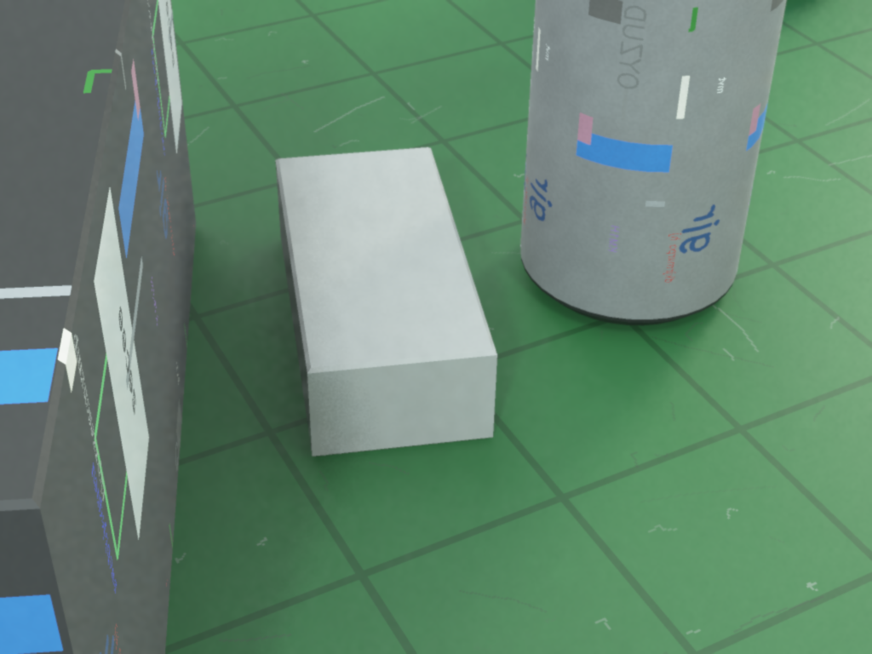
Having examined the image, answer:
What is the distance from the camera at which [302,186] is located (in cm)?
32.8

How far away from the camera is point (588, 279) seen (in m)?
0.318

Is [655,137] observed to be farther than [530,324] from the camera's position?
No

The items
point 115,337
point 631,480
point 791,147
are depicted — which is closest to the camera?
point 115,337

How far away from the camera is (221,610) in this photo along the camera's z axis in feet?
0.845

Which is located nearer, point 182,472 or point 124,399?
point 124,399

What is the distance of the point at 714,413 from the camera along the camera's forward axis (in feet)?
0.994

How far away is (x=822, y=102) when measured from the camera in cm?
41.3

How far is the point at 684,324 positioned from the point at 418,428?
76mm

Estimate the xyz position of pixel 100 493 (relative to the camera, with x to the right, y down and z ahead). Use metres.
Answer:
(-0.045, 0.022, 0.187)

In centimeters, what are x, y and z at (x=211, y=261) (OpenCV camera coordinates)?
(-5.6, -1.6, 34.5)

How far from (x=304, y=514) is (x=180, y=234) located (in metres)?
0.077

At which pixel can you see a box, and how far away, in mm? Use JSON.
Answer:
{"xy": [382, 304], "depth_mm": 292}

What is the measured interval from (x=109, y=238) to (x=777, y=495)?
5.87 inches

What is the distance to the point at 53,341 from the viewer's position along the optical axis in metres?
0.168

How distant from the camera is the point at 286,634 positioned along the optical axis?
0.253 meters

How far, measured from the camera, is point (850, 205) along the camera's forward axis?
1.211 feet

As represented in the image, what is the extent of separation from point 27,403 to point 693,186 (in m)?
0.178
